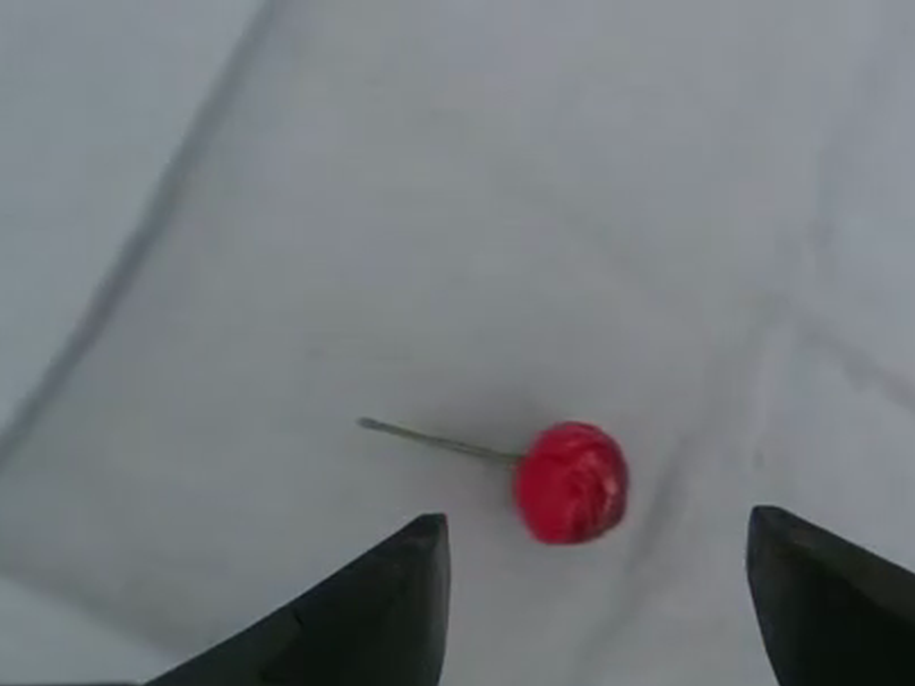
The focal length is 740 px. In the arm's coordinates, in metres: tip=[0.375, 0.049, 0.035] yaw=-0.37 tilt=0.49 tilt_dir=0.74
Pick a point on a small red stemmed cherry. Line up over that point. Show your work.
Small red stemmed cherry: pixel (569, 481)
Going straight down, the gripper lands at: (549, 530)
Offset right in the image ≈ 0.004 m
Offset up in the image ≈ 0.010 m
Image right, in the arm's axes = (cos(yaw), sin(yaw)) = (cos(-0.37), sin(-0.37)) = (0.932, -0.362)
Image up, in the arm's axes = (-sin(yaw), cos(yaw)) = (0.362, 0.932)
Move = offset right · image right + offset up · image up = 0.004 · (0.932, -0.362) + 0.010 · (0.362, 0.932) = (0.007, 0.008) m
New position = tip + move = (0.375, 0.049) + (0.007, 0.008) = (0.382, 0.057) m
Distance to move = √(0.007² + 0.008²) = 0.011 m
Already lined up (within 0.02 m)? 0.011 < 0.02, so yes
